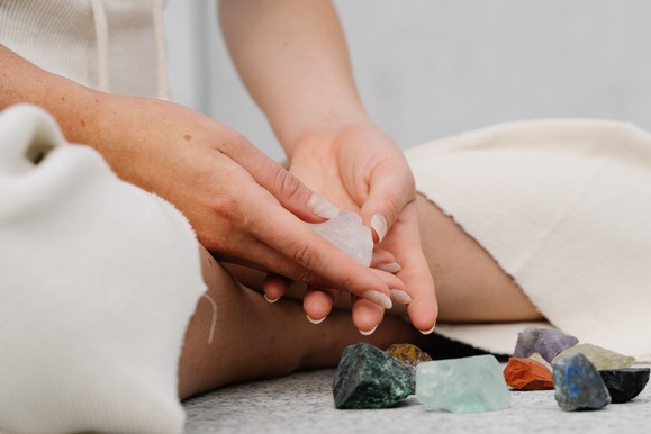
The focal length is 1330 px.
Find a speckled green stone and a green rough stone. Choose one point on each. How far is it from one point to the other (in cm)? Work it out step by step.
Speckled green stone: at (370, 379), depth ≈ 65.6 cm
Green rough stone: at (462, 385), depth ≈ 65.0 cm
Difference in the image plane ≈ 4.5 cm
Depth difference = 65.6 - 65.0 = 0.6 cm
Distance = √(difference in the image plane² + depth difference²) = √(4.5² + 0.6²) = 4.5 cm
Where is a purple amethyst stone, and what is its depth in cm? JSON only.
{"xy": [543, 342], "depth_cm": 77.2}
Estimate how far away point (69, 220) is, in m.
0.558
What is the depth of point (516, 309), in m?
0.887
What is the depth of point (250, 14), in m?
0.960
